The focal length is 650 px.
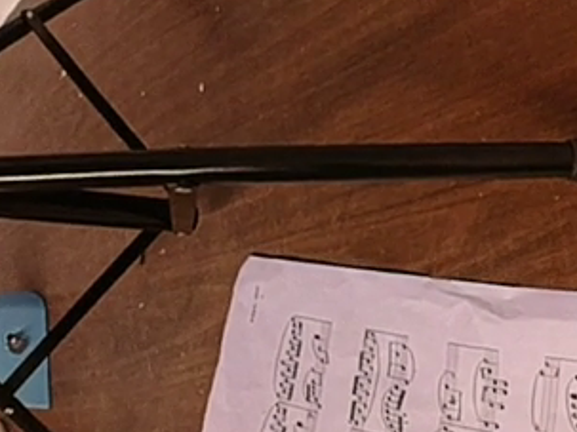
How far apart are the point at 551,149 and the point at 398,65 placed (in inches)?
4.31

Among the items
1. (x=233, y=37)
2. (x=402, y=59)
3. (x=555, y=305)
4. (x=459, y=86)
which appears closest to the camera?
(x=555, y=305)

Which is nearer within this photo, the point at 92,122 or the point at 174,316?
the point at 174,316

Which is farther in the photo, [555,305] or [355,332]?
[355,332]

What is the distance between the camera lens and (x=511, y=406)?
0.805 feet

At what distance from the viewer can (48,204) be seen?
31.6 cm

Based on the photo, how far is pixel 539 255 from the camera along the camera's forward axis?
0.790ft

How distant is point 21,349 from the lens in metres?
0.565

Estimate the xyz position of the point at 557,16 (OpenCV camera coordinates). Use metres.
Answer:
(0.109, -0.083, 0.240)

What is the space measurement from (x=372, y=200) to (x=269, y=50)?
0.401 feet

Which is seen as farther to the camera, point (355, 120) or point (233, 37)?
point (233, 37)

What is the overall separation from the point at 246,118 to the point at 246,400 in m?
0.164

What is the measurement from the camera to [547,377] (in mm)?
234

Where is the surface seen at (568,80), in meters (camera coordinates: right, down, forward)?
(0.110, -0.054, 0.235)

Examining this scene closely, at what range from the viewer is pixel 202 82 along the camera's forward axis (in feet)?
1.376

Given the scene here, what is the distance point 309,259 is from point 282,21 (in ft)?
0.456

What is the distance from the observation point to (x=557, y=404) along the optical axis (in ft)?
0.757

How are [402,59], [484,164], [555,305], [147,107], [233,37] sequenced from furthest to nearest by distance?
[147,107], [233,37], [402,59], [555,305], [484,164]

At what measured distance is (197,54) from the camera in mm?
428

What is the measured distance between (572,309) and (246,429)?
208mm

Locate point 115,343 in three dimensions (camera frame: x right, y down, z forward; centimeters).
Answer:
(-13.6, 9.8, 48.5)

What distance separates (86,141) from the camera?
1.788 feet

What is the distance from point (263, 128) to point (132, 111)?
163mm
